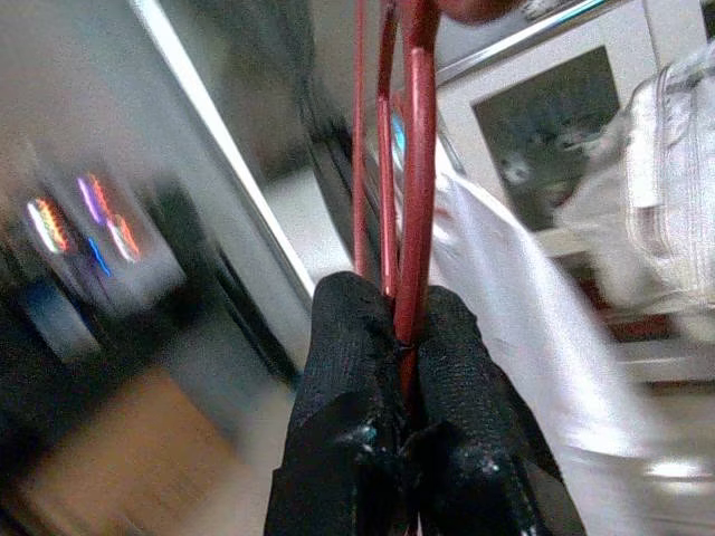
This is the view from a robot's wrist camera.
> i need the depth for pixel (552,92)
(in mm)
834
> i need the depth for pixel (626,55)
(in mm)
750
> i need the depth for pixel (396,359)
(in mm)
73
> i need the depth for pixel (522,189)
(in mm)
996
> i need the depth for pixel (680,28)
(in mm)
698
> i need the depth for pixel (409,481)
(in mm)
67
